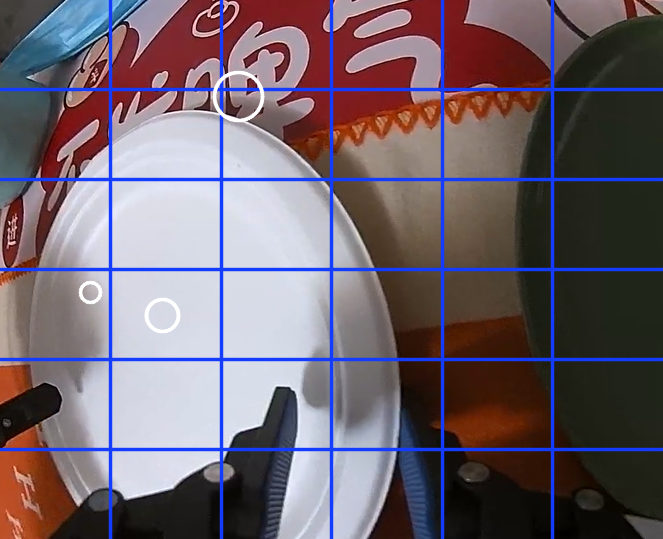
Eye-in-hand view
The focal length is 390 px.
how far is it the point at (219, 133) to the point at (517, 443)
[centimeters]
15cm
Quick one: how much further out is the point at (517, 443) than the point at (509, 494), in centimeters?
4cm
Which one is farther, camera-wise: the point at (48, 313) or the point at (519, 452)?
The point at (48, 313)
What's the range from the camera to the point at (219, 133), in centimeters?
14cm
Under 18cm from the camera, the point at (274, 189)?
Yes
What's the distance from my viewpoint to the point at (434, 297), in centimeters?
13cm
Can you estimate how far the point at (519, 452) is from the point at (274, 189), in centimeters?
12cm
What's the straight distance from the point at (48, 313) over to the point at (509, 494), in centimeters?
25cm
